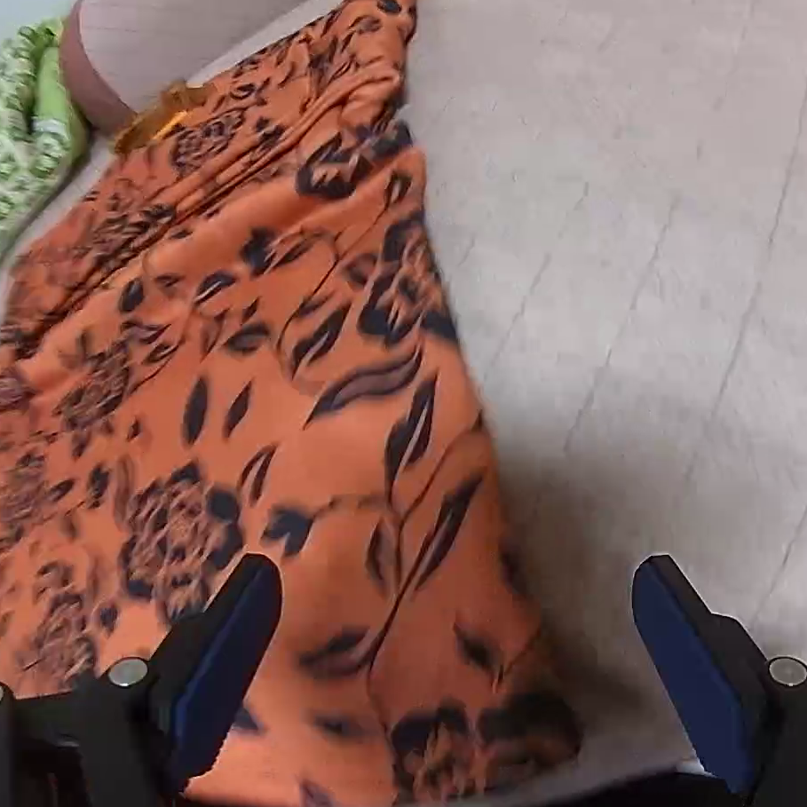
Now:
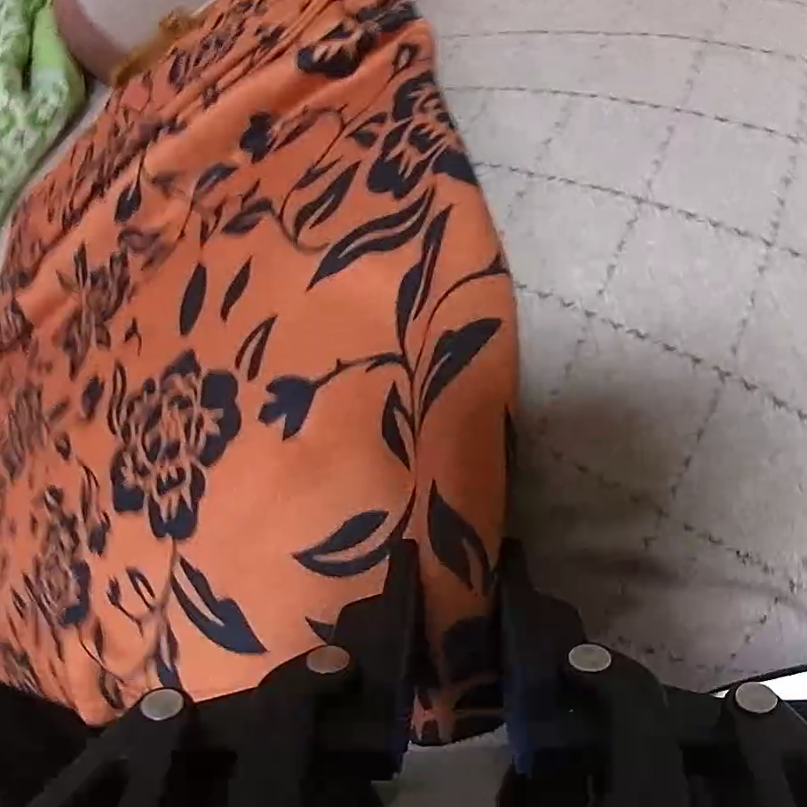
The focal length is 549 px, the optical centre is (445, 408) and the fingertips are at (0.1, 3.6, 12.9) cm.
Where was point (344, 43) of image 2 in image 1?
[341, 168]
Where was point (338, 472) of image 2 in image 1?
[332, 592]
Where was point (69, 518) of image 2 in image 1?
[76, 595]
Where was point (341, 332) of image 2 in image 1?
[336, 472]
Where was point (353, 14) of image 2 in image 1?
[351, 127]
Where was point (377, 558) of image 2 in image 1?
[361, 665]
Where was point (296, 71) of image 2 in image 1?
[295, 192]
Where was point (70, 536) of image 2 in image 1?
[77, 613]
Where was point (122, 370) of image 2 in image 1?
[127, 466]
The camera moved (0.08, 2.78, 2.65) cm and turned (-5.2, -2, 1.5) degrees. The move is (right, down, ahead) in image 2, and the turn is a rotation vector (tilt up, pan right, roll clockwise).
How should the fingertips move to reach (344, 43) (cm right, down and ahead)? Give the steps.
Match in image 1: (341, 168)
Lens distortion: too large to triangulate
Depth ≈ 18.9 cm
Right of the camera ≈ -4.2 cm
Down from the camera ≈ -15.3 cm
From the fingertips = (right, down, depth) - fingertips = (-4.2, -15.3, 18.9) - (0.1, 3.6, 12.9) = (-4.3, -18.9, 6.0) cm
Between the fingers? no
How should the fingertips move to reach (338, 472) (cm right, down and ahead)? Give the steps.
Match in image 1: (332, 592)
Lens distortion: too large to triangulate
Depth ≈ 13.6 cm
Right of the camera = (x - centre x) · depth / focal length = (338 - 445) · 13.6 / 549 = -2.7 cm
Down from the camera = (y - centre y) · depth / focal length = (472 - 408) · 13.6 / 549 = 1.6 cm
From the fingertips = (right, down, depth) - fingertips = (-2.7, 1.6, 13.6) - (0.1, 3.6, 12.9) = (-2.8, -2.0, 0.7) cm
Between the fingers? maybe
